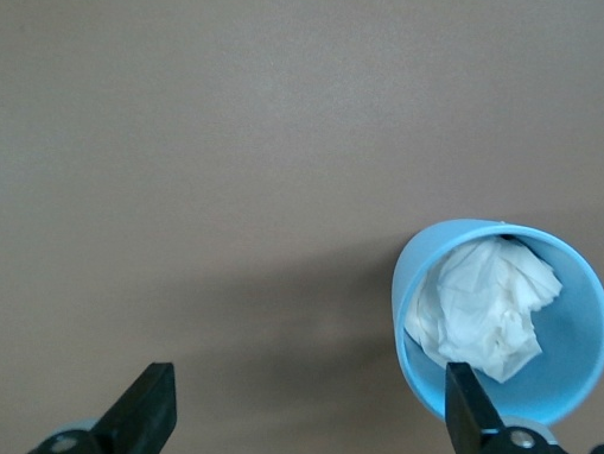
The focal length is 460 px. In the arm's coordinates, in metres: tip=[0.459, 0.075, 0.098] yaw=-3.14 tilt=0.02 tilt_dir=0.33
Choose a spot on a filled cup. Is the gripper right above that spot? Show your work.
Filled cup: pixel (502, 322)
Going straight down, the gripper lands at: (326, 288)
Offset right in the image ≈ 0.081 m
Offset up in the image ≈ 0.003 m
Image right, in the arm's axes = (cos(yaw), sin(yaw)) = (cos(-3.14), sin(-3.14)) = (-1.000, -0.002)
Image up, in the arm's axes = (-sin(yaw), cos(yaw)) = (0.002, -1.000)
Move = offset right * image right + offset up * image up = 0.081 * (-1.000, -0.002) + 0.003 * (0.002, -1.000) = (-0.081, -0.003) m
New position = tip + move = (0.459, 0.075) + (-0.081, -0.003) = (0.378, 0.072) m
Distance to move = sqrt((-0.081)^2 + (-0.003)^2) = 0.081 m
Lined up (within 0.02 m)? 0.081 >= 0.02, so no
